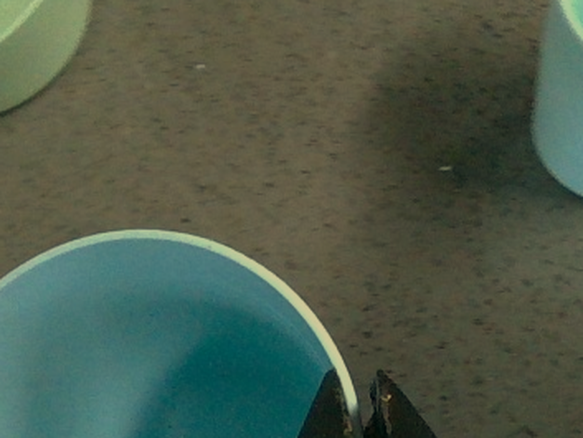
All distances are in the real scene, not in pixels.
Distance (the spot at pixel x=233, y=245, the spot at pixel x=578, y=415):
5.0 inches
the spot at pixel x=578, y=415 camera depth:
7.9 inches
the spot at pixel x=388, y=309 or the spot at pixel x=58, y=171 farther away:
the spot at pixel x=58, y=171
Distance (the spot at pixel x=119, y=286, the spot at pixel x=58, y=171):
6.0 inches
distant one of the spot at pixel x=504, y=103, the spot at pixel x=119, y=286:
the spot at pixel x=504, y=103
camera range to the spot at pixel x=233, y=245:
9.4 inches
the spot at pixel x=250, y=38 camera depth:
10.7 inches
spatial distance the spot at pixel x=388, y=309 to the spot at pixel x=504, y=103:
3.5 inches
